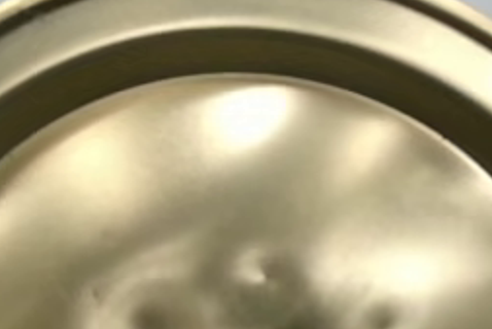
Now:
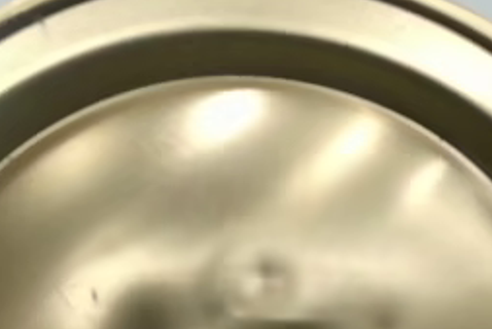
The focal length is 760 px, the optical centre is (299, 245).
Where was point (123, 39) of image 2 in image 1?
moved
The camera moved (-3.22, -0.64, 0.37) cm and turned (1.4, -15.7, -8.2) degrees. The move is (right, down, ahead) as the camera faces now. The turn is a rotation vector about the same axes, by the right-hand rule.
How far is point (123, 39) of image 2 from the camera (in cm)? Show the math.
In image 1: it moved, so can't triangulate
Depth by eye ≈ 14.8 cm
